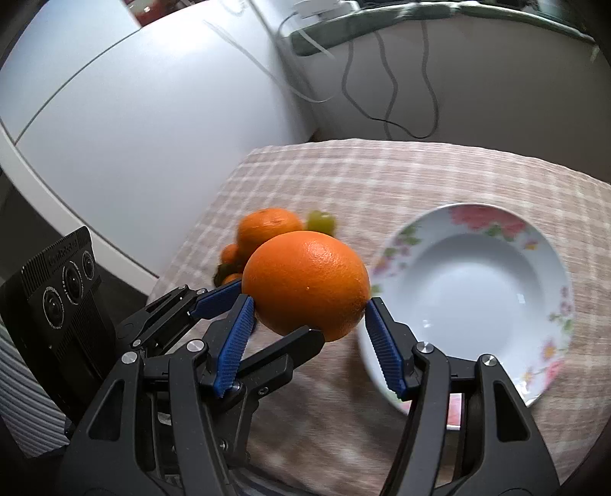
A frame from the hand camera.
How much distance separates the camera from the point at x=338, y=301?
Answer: Approximately 10.8 cm.
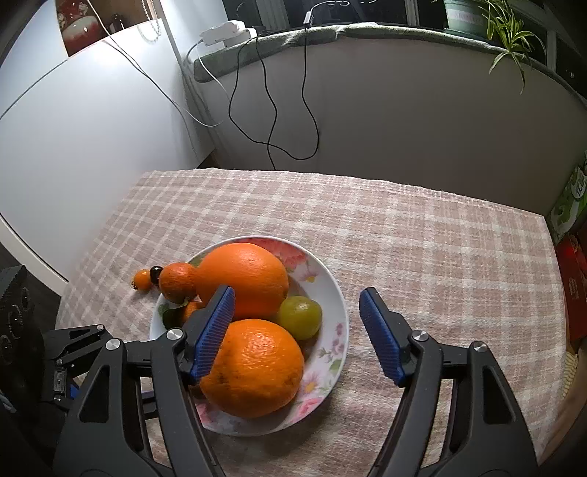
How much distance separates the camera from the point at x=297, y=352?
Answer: Approximately 12.7 cm.
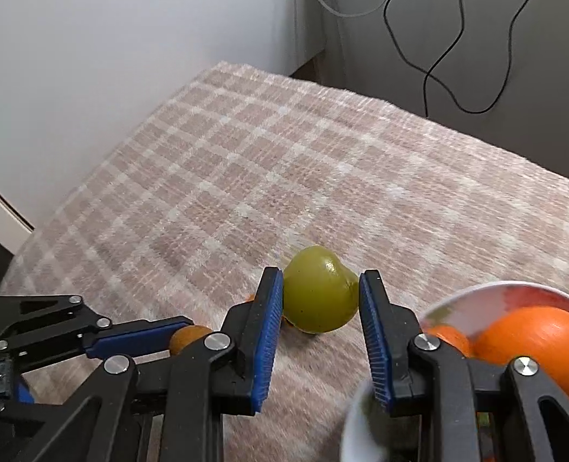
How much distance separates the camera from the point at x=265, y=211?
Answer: Approximately 26.5 cm.
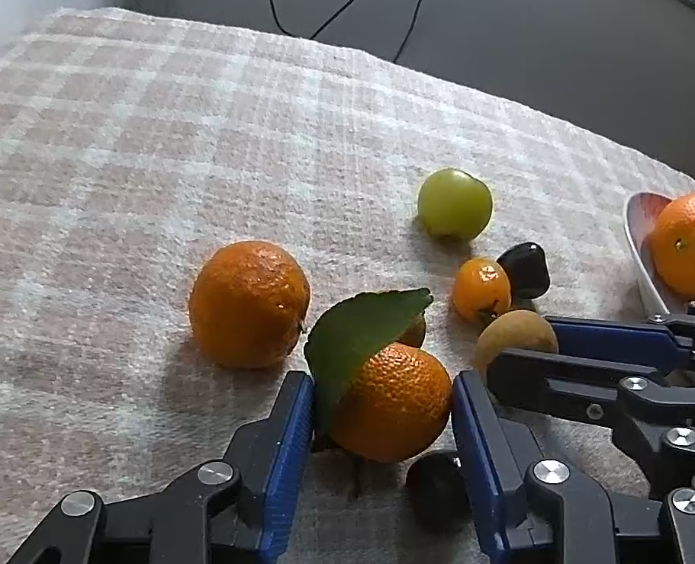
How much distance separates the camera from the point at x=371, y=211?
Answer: Approximately 21.3 cm.
